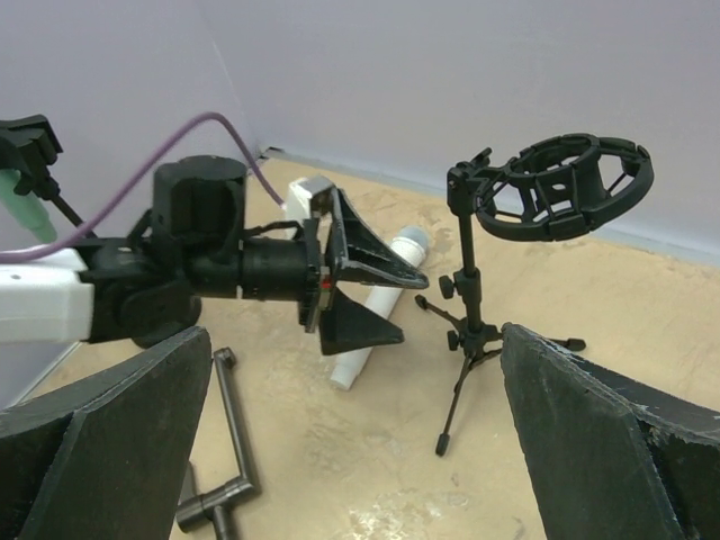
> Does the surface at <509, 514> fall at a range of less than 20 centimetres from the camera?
no
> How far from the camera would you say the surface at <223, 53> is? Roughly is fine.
Its depth is about 83 centimetres.
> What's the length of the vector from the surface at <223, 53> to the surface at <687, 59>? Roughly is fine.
I get 68 centimetres.
